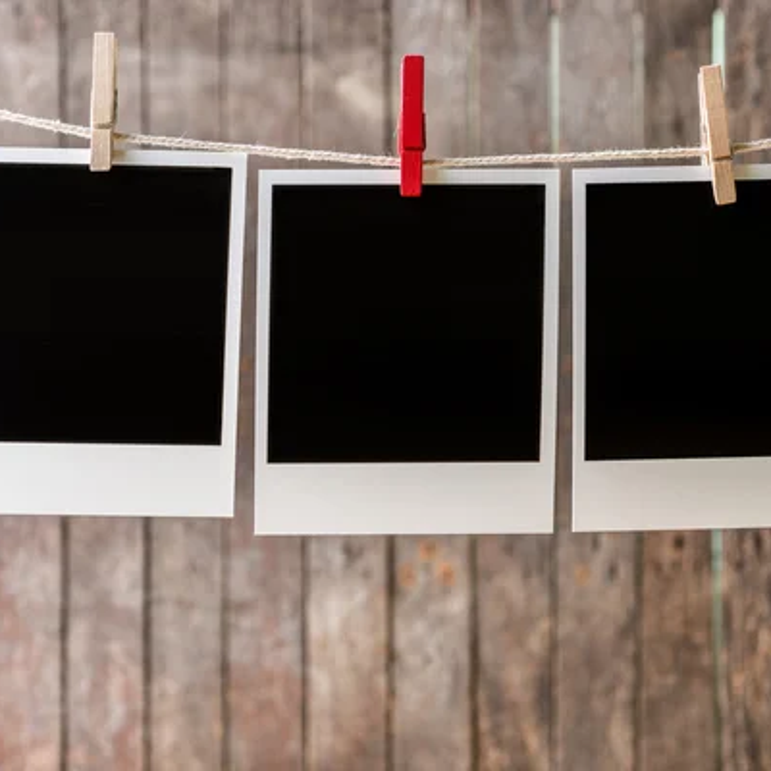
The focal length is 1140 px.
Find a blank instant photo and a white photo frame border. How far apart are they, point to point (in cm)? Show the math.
Blank instant photo: at (87, 334), depth: about 33.5 cm
White photo frame border: at (725, 475), depth: about 34.4 cm
Difference across the image: about 19.4 cm
Depth difference = 34.4 - 33.5 = 0.9 cm
Straight-line distance = sqrt(difference across the image^2 + depth difference^2) = sqrt(19.4^2 + 0.9^2) = 19.4 cm
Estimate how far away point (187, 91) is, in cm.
35.9
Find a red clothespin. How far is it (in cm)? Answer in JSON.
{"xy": [411, 126], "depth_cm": 31.7}
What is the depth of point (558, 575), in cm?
36.6
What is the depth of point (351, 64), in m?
0.360
